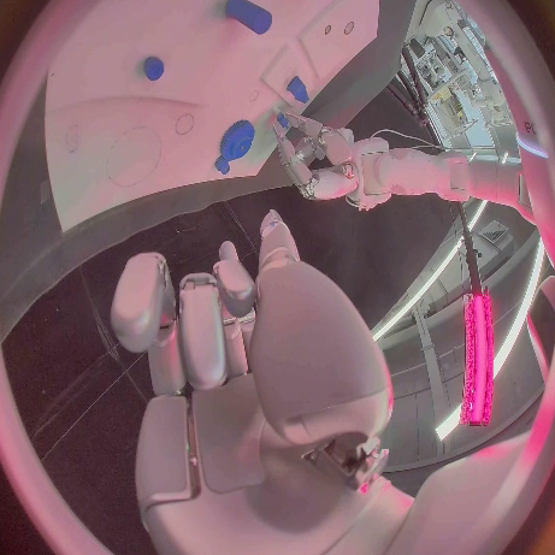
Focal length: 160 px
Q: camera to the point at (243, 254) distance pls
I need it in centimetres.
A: 94.9
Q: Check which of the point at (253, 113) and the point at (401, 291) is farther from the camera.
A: point at (401, 291)
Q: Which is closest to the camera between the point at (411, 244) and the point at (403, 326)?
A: point at (411, 244)
